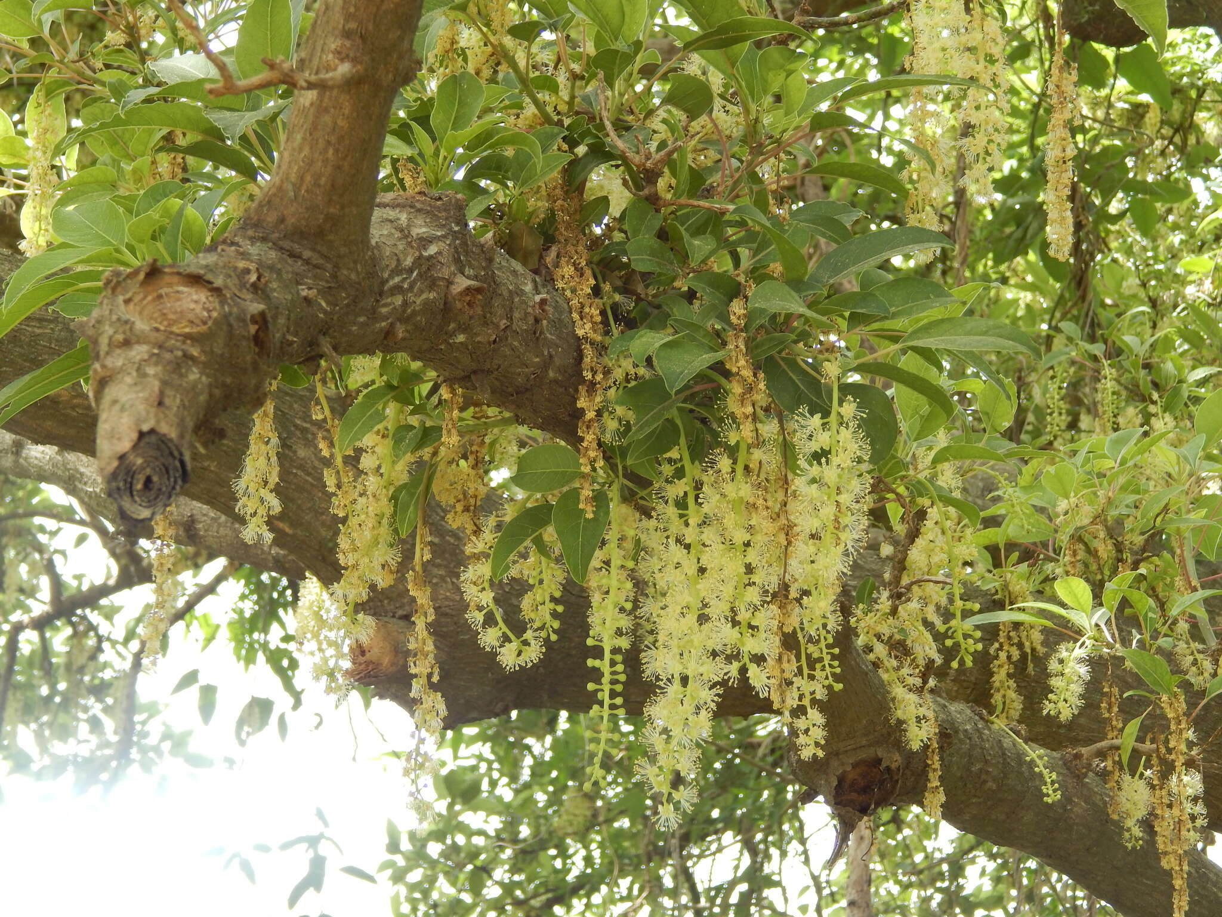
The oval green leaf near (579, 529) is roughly 4 cm across.
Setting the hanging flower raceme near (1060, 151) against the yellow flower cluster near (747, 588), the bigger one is the yellow flower cluster.
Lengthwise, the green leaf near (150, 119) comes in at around 11 cm.
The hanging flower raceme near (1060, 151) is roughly 2 cm across.
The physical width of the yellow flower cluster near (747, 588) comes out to 15 cm.
